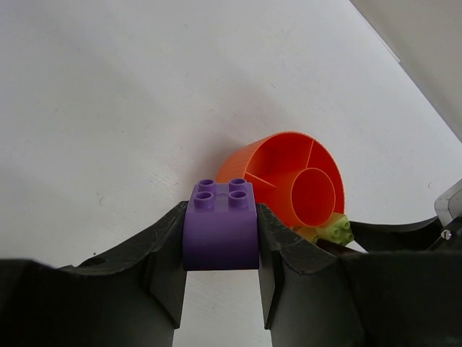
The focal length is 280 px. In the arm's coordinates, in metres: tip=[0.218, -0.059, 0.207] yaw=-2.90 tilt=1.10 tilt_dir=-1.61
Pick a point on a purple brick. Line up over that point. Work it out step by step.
Purple brick: pixel (220, 233)
Where the gripper would land: (221, 208)
Gap right in the picture ~ -0.014 m
Gap up in the picture ~ -0.011 m
Picture right, in the arm's axes = (cos(yaw), sin(yaw)) = (cos(-2.90), sin(-2.90)) = (-0.971, -0.239)
Picture up, in the arm's axes = (-sin(yaw), cos(yaw)) = (0.239, -0.971)
Move = gap right * picture right + gap up * picture up = -0.014 * (-0.971, -0.239) + (-0.011) * (0.239, -0.971) = (0.011, 0.014) m
New position = tip + move = (0.218, -0.059) + (0.011, 0.014) = (0.229, -0.045) m
Length of the move = sqrt(0.011**2 + 0.014**2) = 0.018 m
Lined up before moving (within 0.02 m)? 0.018 < 0.02, so yes
